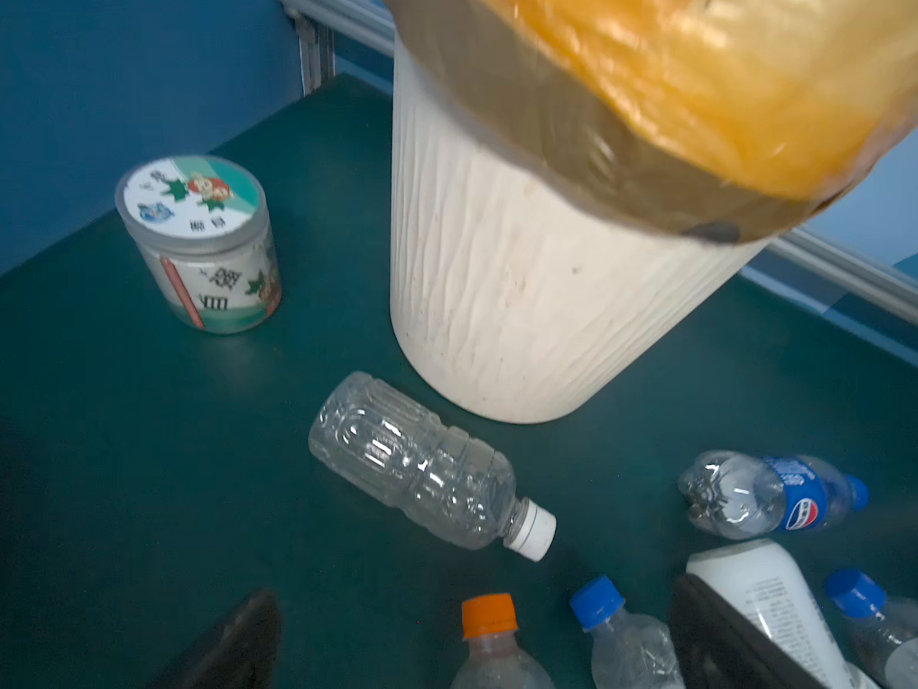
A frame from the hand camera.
> How far from the tips of my gripper is the white cap at (x=531, y=542)?
0.156 metres
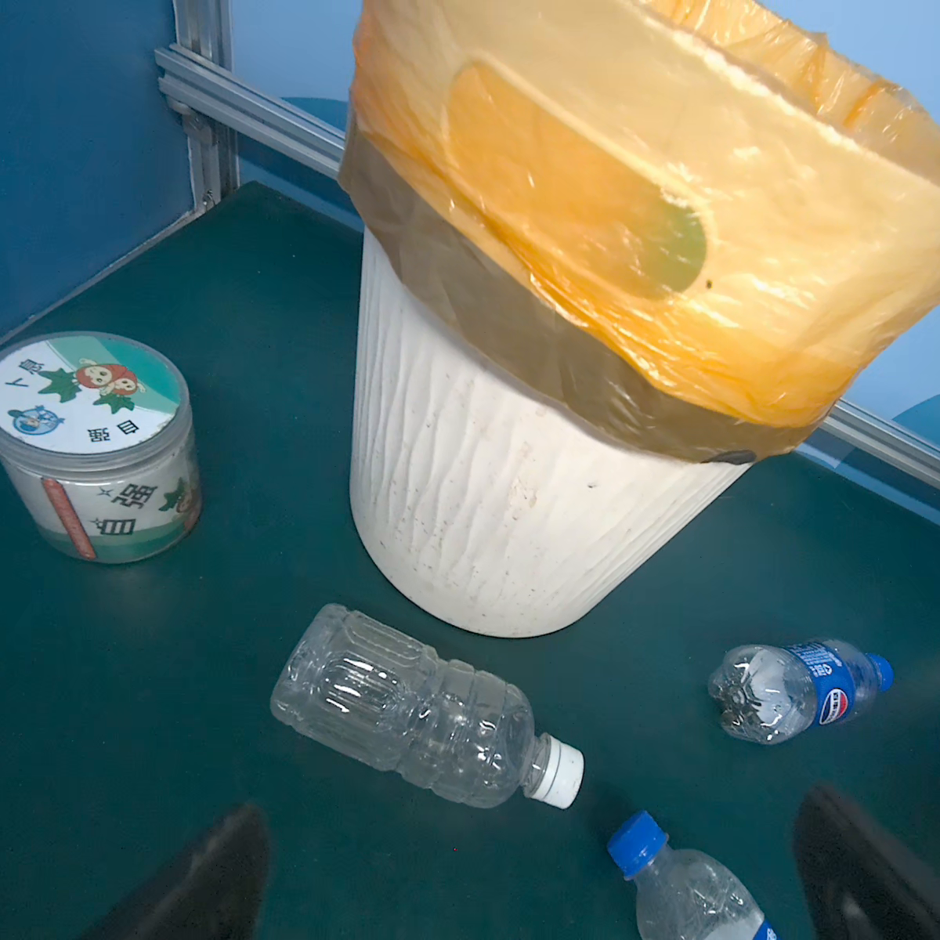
> How far from the tips of my gripper is the jar lid at (x=81, y=393)?
0.275 metres
